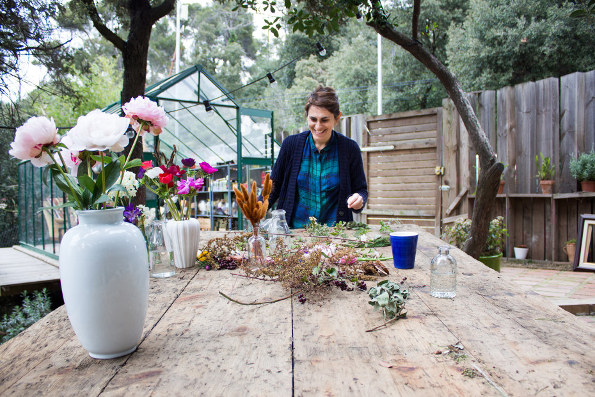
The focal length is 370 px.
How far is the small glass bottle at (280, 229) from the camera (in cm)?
159.8
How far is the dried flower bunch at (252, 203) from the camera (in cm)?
124.4
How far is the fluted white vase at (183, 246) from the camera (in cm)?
148.9
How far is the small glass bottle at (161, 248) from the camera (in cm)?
143.9
